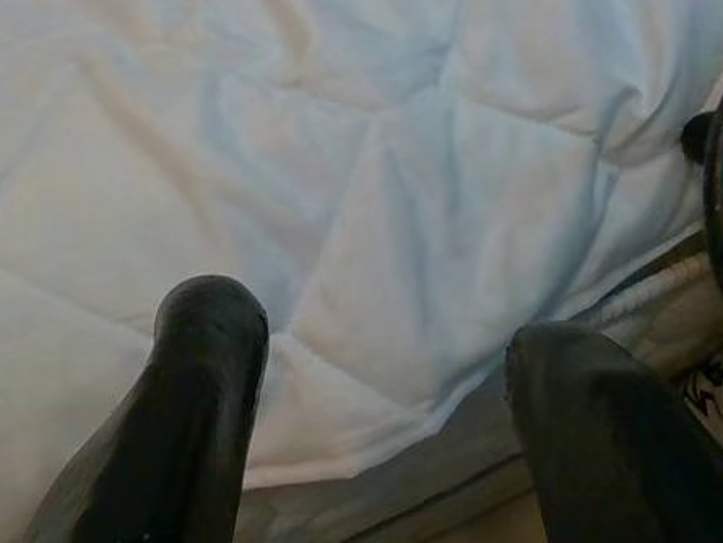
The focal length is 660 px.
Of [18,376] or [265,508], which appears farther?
[265,508]

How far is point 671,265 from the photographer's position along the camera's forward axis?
0.29 metres

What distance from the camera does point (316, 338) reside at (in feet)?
0.75

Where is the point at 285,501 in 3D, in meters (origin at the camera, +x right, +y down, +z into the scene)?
(-0.035, 0.106, 0.301)

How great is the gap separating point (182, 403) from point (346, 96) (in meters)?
0.19

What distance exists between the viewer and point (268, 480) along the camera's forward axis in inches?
9.71

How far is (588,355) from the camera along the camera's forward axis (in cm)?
8.6

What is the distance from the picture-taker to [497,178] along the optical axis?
24.3 centimetres

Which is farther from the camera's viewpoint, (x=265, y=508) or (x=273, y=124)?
(x=265, y=508)

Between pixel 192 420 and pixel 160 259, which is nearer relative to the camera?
pixel 192 420

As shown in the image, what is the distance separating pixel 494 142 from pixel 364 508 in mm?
235

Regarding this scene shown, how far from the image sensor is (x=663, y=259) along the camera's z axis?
28.7 cm

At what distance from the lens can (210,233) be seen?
228 millimetres

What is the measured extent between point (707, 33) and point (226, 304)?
0.23 meters

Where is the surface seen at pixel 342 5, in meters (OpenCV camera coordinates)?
(-0.008, -0.101, 0.253)

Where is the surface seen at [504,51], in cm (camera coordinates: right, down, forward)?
(5.2, -8.1, 24.9)

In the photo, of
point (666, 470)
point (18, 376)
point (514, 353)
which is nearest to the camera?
point (666, 470)

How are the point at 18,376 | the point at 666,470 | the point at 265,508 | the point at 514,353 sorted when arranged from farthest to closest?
the point at 265,508
the point at 18,376
the point at 514,353
the point at 666,470

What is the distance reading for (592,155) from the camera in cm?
24.8

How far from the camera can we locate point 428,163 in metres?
0.24

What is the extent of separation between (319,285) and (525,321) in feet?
0.26

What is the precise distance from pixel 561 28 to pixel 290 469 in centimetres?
19.2

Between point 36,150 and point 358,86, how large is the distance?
0.12 m
